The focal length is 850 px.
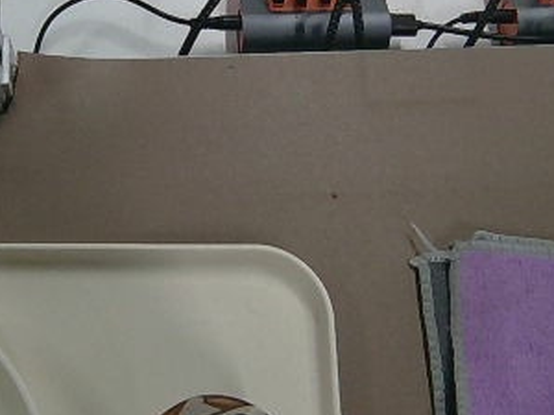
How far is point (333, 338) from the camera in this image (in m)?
0.383

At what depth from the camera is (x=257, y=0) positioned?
20.81 inches

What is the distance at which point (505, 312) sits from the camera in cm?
39.9

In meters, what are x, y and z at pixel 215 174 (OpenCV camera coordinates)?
(-0.030, -0.016, 0.411)

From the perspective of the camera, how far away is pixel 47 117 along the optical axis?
16.05 inches

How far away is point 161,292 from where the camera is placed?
389mm

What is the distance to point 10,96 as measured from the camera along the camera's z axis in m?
0.399

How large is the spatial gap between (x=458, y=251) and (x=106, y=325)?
16.5 centimetres

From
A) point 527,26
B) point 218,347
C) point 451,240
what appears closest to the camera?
point 218,347

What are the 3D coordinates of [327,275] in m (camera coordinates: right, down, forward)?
(0.023, 0.032, 0.404)

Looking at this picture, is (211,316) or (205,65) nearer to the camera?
(211,316)

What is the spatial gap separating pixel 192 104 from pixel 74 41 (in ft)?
0.495

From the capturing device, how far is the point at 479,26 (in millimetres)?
548

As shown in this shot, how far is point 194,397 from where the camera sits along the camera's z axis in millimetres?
366

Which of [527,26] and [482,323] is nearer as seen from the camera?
[482,323]

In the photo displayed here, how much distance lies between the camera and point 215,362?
38.3 centimetres

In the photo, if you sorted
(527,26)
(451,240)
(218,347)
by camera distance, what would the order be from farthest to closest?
(527,26), (451,240), (218,347)

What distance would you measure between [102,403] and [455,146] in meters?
0.210

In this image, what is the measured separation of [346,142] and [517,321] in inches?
4.48

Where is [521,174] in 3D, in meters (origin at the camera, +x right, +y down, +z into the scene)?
(0.120, -0.017, 0.434)

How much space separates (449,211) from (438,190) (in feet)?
0.037

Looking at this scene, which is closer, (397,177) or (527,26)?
(397,177)

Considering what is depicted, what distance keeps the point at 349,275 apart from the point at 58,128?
15.6cm
